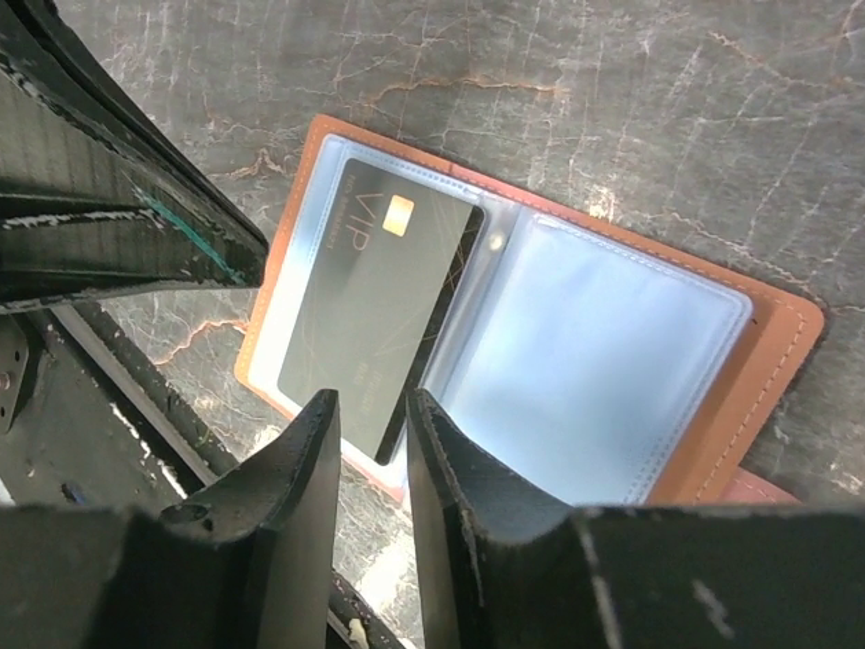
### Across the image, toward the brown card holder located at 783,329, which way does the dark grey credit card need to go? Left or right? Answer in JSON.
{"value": "right"}

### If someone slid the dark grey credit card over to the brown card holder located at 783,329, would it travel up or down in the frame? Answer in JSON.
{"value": "down"}

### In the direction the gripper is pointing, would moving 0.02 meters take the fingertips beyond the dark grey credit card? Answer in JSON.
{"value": false}

